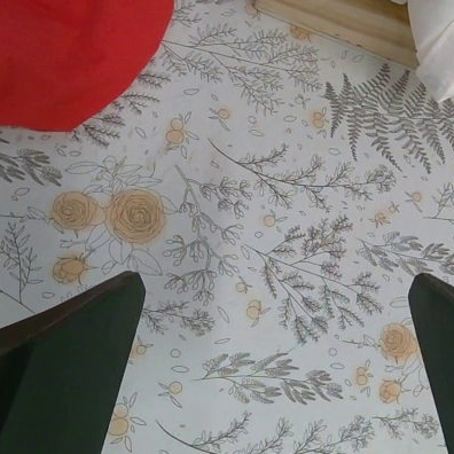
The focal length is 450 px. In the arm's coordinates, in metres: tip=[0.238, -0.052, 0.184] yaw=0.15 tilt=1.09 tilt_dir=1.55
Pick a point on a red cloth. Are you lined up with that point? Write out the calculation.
Red cloth: pixel (34, 33)
Spot straight below the gripper: (205, 296)
Gap right in the picture ≈ -0.116 m
Gap up in the picture ≈ 0.161 m
Picture right, in the arm's axes = (cos(yaw), sin(yaw)) = (cos(0.15), sin(0.15)) = (0.989, 0.149)
Picture up, in the arm's axes = (-sin(yaw), cos(yaw)) = (-0.149, 0.989)
Move = gap right × picture right + gap up × picture up = -0.116 × (0.989, 0.149) + 0.161 × (-0.149, 0.989) = (-0.139, 0.142) m
Target = tip + move = (0.238, -0.052) + (-0.139, 0.142) = (0.099, 0.090) m
Distance to move = √((-0.139)² + 0.142²) = 0.199 m
Lined up (within 0.02 m)? 0.199 ≥ 0.02, so no
